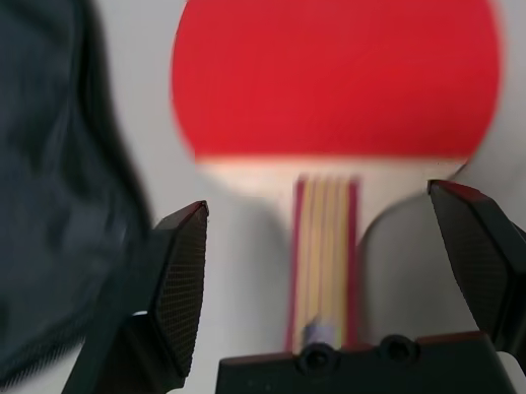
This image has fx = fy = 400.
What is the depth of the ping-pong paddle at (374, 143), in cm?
18.3
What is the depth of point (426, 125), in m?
0.180
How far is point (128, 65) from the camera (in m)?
0.199
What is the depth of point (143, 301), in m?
0.084
